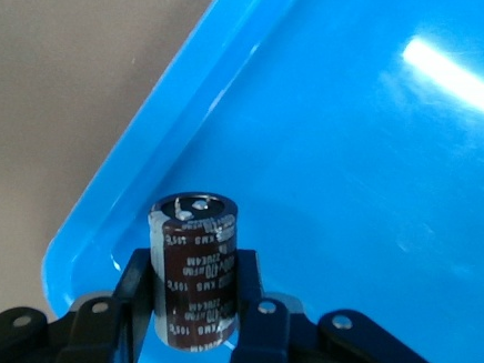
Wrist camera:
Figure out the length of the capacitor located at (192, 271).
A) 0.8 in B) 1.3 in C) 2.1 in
C

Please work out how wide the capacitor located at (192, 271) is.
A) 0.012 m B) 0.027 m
B

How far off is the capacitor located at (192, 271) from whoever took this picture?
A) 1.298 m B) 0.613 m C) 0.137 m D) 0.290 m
C

